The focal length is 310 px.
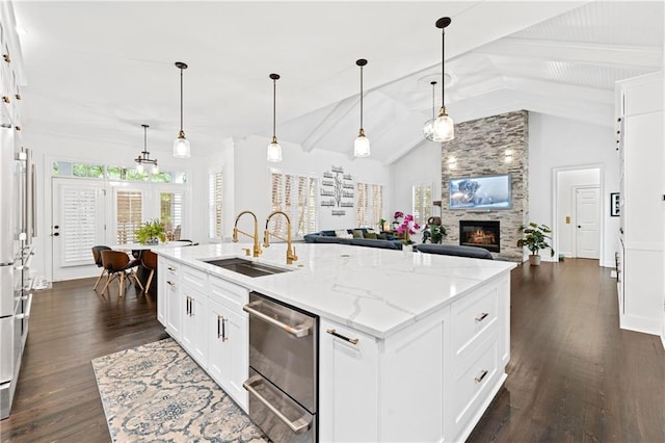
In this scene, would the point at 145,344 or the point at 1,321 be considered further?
the point at 145,344

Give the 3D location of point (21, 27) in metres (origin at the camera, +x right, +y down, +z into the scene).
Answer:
(-2.59, -1.61, 2.56)

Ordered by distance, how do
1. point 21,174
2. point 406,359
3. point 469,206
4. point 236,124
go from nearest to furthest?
1. point 406,359
2. point 21,174
3. point 236,124
4. point 469,206

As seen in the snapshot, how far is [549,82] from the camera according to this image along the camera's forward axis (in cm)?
560

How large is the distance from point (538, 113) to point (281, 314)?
8933 millimetres

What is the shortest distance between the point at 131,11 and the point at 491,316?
349 centimetres

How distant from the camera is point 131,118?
4996 millimetres

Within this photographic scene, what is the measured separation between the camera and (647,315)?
322 cm

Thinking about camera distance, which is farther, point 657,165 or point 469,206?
point 469,206

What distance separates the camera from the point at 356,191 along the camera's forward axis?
9547mm

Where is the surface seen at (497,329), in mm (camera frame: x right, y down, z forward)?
(1133, 740, 2115)

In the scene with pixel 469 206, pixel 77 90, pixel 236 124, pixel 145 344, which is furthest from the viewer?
pixel 469 206

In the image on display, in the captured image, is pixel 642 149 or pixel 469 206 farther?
pixel 469 206

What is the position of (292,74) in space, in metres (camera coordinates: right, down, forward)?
(-0.47, -1.71, 3.58)

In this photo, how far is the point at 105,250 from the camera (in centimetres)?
493

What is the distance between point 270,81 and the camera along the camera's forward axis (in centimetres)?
378

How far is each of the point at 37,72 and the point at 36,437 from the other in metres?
3.65

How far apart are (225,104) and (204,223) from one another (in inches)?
152

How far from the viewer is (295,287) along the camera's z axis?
1669 mm

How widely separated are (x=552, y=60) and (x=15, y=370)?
6.70m

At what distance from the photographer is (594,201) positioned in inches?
322

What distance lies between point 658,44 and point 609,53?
1.53ft

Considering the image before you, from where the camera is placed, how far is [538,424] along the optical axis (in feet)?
6.18
